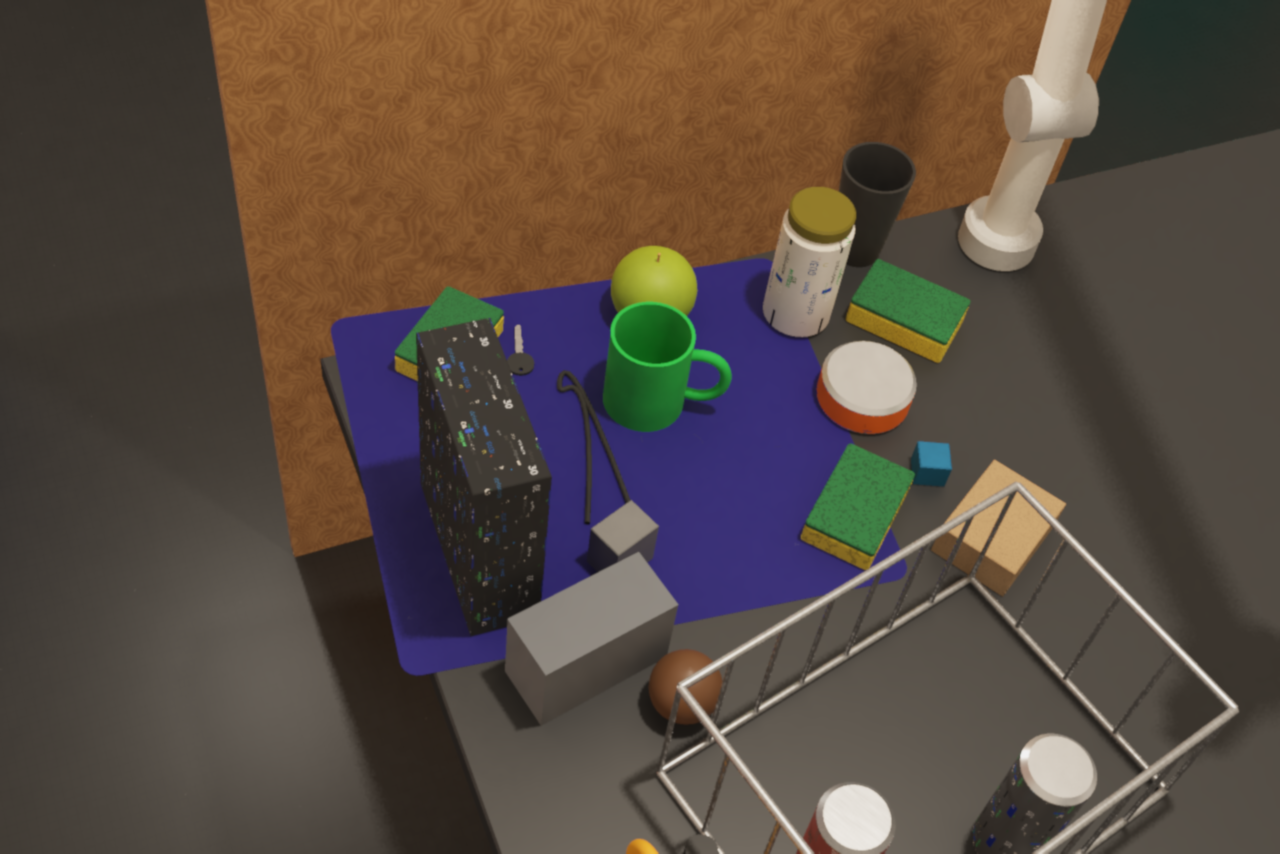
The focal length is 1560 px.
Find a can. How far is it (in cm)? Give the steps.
Pixel: (866, 387)
Opposite edges: (821, 371), (910, 404)
Size in the image = √((910 - 821)² + (404 - 371)²) = 95 px
Actual size ≈ 8.3 cm
Depth = focal length · actual size / size in the image = 1560 · 8.3 / 95 = 136.3 cm
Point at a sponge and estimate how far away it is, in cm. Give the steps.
Pixel: (857, 506)
Opposite edges: (824, 489), (891, 522)
Size in the image = √((891 - 824)² + (522 - 489)²) = 75 px
Actual size ≈ 6.2 cm
Depth = focal length · actual size / size in the image = 1560 · 6.2 / 75 = 129.0 cm
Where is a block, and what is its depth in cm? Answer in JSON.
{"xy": [931, 463], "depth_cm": 134.3}
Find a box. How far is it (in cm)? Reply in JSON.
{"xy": [481, 473], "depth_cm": 108.4}
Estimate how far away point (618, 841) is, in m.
1.14
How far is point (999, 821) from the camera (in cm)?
111.0
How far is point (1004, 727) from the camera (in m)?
1.23
